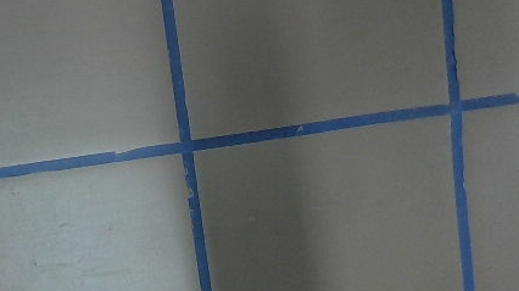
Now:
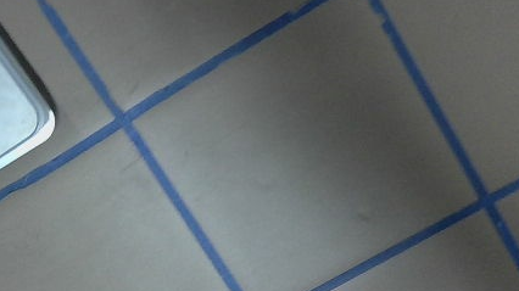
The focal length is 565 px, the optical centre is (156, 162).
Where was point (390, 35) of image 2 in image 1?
[192, 214]
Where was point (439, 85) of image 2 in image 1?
[219, 276]
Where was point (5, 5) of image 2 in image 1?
out of view
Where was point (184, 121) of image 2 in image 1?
out of view
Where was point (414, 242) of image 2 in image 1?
out of view
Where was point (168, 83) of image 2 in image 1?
out of view
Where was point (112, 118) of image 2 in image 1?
out of view
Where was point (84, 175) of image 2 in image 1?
out of view
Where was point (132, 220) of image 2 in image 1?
out of view
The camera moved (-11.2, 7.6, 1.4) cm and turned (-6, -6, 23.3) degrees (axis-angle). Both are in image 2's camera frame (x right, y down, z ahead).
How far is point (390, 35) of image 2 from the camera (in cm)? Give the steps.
In image 1: (192, 214)
Lens distortion: small
Without the rotation = (192, 214) rotated by (6, 6, -23.3) degrees = (256, 126)
Disparity in x = 256 - 390 = -134 px
Pixels from centre = 256 - 156 = 100 px
Depth = (focal length * move right - pixels from centre * move ahead) / disparity = (565 * (-11.2) - 100 * 1.4) / (-134) = (-6328 - 140) / (-134) = -6468 / (-134) = 48.3 cm
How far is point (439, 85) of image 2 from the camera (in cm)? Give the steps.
In image 1: (219, 276)
Lens distortion: small
Without the rotation = (219, 276) rotated by (6, 6, -23.3) degrees = (306, 173)
Disparity in x = 306 - 439 = -133 px
Pixels from centre = 306 - 156 = 150 px
Depth = (focal length * move right - pixels from centre * move ahead) / disparity = (565 * (-11.2) - 150 * 1.4) / (-133) = (-6328 - 210) / (-133) = -6538 / (-133) = 49.2 cm
